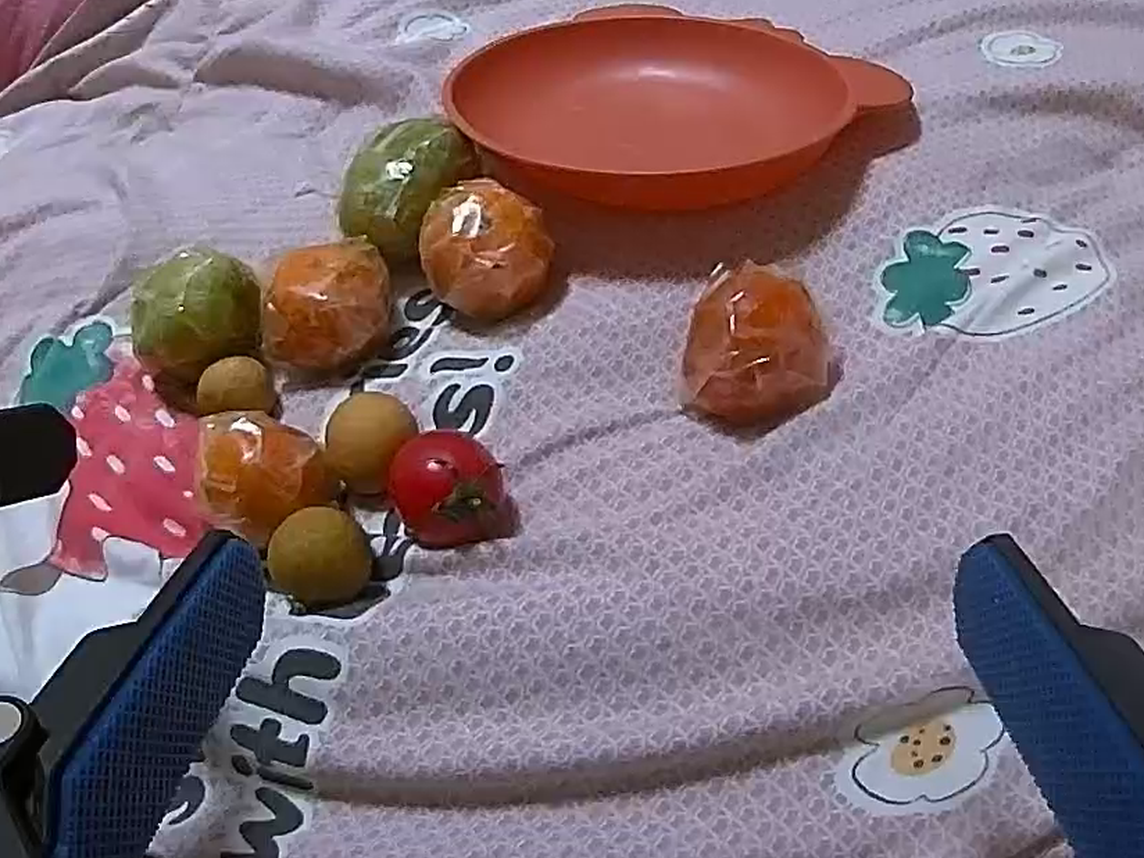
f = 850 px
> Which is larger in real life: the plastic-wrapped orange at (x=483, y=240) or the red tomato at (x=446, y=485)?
the plastic-wrapped orange
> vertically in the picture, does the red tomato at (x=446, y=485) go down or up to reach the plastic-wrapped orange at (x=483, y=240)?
up
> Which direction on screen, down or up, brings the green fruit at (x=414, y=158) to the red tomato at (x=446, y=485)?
down
